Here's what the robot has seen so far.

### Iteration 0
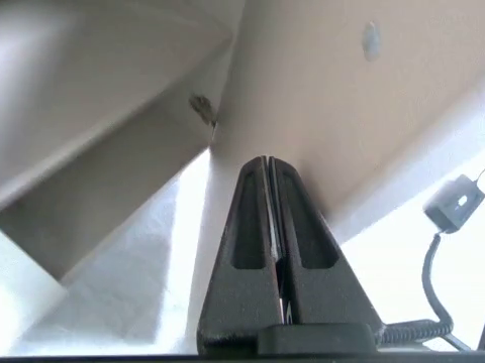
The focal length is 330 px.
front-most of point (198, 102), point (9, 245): point (9, 245)
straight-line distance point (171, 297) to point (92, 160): 32.4cm
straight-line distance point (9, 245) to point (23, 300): 15.2cm

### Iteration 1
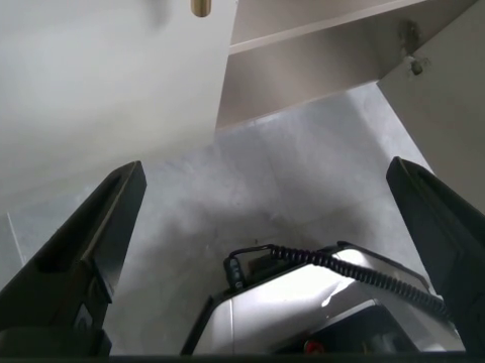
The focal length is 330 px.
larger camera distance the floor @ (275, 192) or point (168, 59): the floor @ (275, 192)
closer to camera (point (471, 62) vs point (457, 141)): point (471, 62)
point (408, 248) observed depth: 78.1cm
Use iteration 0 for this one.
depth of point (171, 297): 69.4cm
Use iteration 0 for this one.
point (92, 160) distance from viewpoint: 61.7cm
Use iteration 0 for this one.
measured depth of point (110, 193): 60.5cm
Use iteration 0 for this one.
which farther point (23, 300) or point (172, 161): point (172, 161)
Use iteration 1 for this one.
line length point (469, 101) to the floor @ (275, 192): 40.9cm
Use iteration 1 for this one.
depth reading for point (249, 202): 75.4cm
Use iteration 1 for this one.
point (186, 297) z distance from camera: 71.4cm
